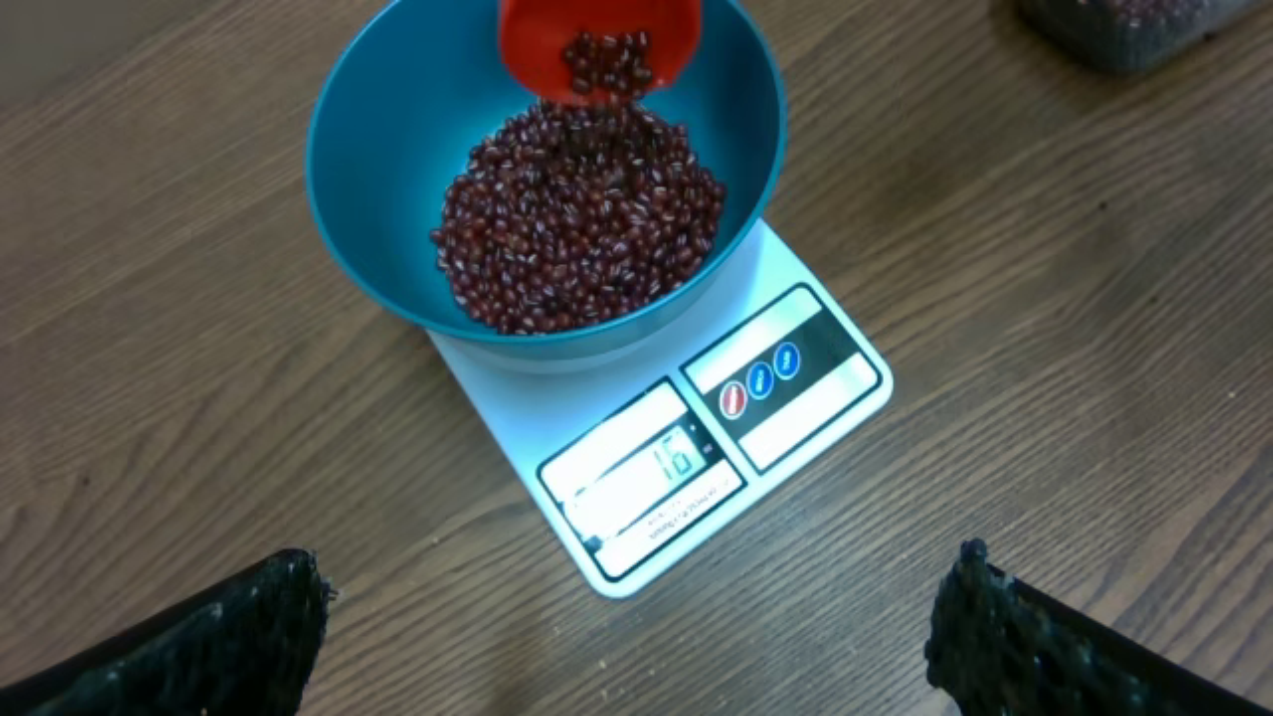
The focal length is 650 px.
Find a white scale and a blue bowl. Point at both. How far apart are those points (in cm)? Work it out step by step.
White scale: pixel (657, 434), depth ≈ 26.5 cm
Blue bowl: pixel (422, 92), depth ≈ 26.7 cm
Gap across the image ≈ 17.2 cm
Depth gap = 26.7 - 26.5 = 0.2 cm
Distance = sqrt(gap across the image^2 + depth gap^2) = sqrt(17.2^2 + 0.2^2) = 17.2 cm
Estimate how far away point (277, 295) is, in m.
0.33
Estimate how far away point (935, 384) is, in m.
0.28
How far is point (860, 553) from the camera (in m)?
0.26
